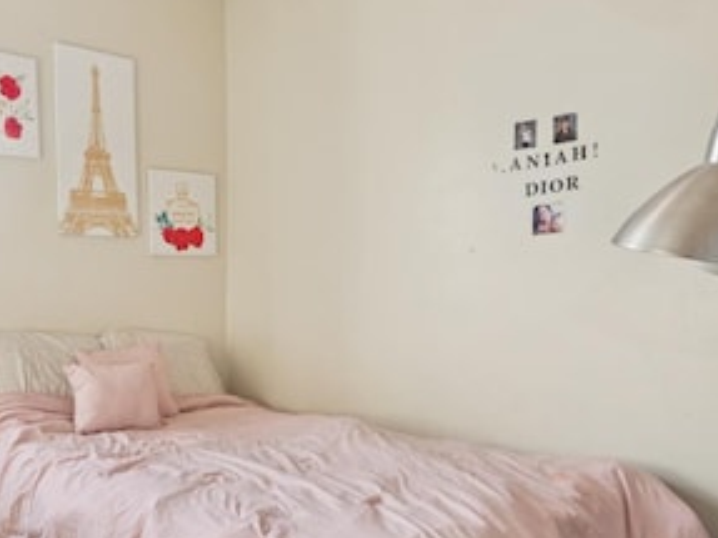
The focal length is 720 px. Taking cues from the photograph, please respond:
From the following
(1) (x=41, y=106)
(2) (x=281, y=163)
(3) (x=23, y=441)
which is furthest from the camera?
(2) (x=281, y=163)

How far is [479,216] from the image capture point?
2888 mm

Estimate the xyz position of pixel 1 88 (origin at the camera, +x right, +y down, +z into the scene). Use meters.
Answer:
(-1.50, -0.76, 2.79)

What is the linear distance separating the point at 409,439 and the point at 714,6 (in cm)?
165

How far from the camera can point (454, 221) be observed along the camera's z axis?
2.95 meters

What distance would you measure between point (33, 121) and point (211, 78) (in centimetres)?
108

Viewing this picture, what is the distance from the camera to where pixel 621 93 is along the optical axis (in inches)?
102

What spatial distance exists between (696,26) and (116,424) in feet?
7.51

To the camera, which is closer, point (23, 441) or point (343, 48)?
point (23, 441)

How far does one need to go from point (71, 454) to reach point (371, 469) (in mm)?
939

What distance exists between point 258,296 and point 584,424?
1.63 metres

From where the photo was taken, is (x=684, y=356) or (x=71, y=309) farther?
(x=71, y=309)

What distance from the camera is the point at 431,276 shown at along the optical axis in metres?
3.01

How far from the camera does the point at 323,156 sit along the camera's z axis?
3.36 metres

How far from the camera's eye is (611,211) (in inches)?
103

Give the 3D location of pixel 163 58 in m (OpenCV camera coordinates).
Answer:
(-0.98, -1.05, 3.48)

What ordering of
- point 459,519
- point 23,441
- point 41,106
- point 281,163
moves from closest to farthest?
point 459,519
point 23,441
point 41,106
point 281,163

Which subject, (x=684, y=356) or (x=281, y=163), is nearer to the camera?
(x=684, y=356)

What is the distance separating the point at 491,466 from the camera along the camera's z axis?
2.25 meters

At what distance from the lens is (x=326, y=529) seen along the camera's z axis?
1612 millimetres

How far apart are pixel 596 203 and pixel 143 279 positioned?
6.41ft

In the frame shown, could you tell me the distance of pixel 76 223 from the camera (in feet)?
10.0

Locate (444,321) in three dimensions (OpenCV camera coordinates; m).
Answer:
(0.30, 0.21, 2.97)
